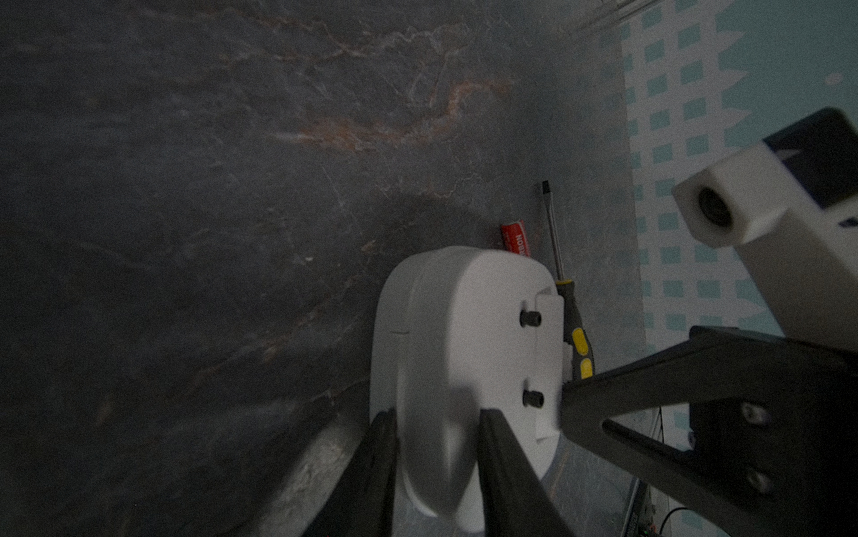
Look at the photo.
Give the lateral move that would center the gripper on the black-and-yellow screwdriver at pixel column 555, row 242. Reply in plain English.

Probably 9.5 centimeters right.

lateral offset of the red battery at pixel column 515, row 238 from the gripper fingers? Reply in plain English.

5.1 centimeters right.

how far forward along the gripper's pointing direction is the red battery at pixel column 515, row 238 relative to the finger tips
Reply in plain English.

Roughly 10.8 centimeters ahead of the tips.

